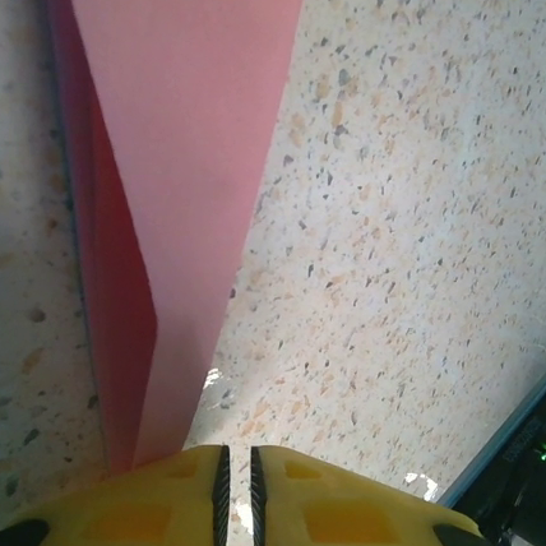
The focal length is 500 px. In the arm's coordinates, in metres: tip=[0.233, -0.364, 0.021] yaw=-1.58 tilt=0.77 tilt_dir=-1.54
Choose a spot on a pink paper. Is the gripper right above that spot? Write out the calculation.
Pink paper: pixel (189, 56)
Where the gripper would land: (204, 440)
Offset right in the picture ≈ -0.007 m
Offset up in the picture ≈ 0.070 m
Picture right, in the arm's axes = (cos(yaw), sin(yaw)) = (cos(-1.58), sin(-1.58)) = (-0.009, -1.000)
Picture up, in the arm's axes = (-sin(yaw), cos(yaw)) = (1.000, -0.009)
Move = offset right × picture right + offset up × picture up = -0.007 × (-0.009, -1.000) + 0.070 × (1.000, -0.009) = (0.070, 0.006) m
Goal = tip + move = (0.233, -0.364) + (0.070, 0.006) = (0.303, -0.358) m
Length of the move = √(0.070² + 0.006²) = 0.070 m
Lined up (within 0.02 m)? 0.070 ≥ 0.02, so no
